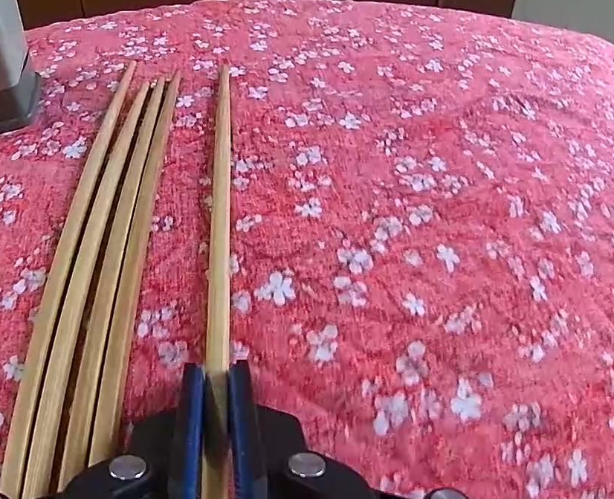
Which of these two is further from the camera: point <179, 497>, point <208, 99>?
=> point <208, 99>
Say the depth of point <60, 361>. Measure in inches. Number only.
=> 4.8
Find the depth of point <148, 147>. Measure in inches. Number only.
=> 7.5
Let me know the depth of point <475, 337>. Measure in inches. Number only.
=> 5.8
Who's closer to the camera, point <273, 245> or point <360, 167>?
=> point <273, 245>
